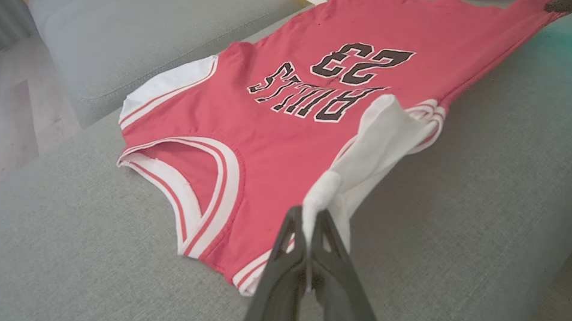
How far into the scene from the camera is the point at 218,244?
20.6 centimetres

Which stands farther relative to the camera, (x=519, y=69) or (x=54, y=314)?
(x=519, y=69)

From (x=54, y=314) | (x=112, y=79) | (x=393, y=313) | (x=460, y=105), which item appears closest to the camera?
(x=393, y=313)

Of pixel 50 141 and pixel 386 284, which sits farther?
pixel 50 141

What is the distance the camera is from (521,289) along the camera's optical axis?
18.4 cm

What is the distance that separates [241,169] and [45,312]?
179mm

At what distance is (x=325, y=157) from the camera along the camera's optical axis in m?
0.225

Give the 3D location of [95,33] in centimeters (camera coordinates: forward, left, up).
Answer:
(79.3, 48.3, 32.2)

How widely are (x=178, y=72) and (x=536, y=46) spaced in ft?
1.363

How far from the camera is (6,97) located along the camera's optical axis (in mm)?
1782

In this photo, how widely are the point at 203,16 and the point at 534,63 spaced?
638 millimetres

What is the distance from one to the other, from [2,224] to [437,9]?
1.811 ft

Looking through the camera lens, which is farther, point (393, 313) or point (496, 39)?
point (496, 39)

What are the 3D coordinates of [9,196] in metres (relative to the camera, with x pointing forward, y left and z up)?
(0.339, 0.314, -0.041)

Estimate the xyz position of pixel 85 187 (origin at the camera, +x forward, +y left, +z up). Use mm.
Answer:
(300, 199, -28)

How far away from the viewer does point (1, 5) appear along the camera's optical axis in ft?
8.937

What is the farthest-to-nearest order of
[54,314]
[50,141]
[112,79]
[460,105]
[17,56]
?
[17,56] → [50,141] → [112,79] → [460,105] → [54,314]

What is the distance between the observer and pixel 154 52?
62.5cm

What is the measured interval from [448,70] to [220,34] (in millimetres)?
512

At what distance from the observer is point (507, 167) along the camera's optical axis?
0.730ft

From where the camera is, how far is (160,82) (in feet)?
1.234

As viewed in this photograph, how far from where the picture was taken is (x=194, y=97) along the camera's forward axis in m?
0.335

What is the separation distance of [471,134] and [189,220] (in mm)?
244
